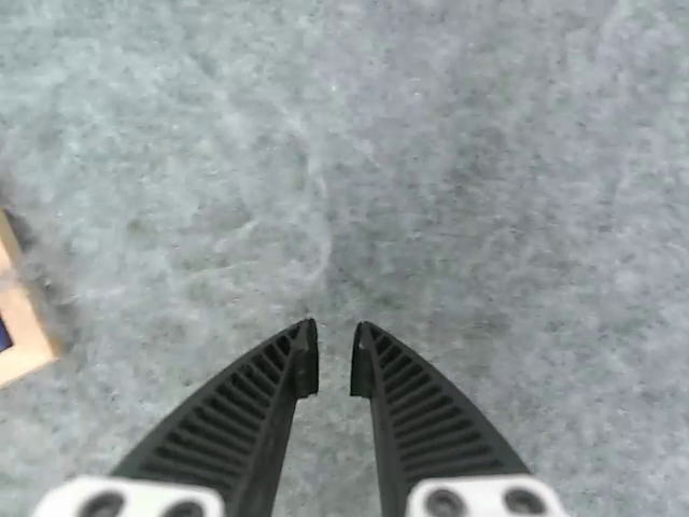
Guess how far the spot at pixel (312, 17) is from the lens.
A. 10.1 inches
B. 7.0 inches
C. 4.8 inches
B
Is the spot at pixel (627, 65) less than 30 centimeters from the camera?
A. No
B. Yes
B
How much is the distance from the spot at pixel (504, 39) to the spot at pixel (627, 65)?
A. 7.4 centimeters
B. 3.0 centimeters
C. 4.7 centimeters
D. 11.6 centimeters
C
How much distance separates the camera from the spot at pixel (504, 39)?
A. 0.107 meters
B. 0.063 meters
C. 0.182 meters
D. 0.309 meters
C
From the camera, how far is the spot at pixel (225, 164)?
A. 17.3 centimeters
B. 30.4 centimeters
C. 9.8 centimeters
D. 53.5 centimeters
A
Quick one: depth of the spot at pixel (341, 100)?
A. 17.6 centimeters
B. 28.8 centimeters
A
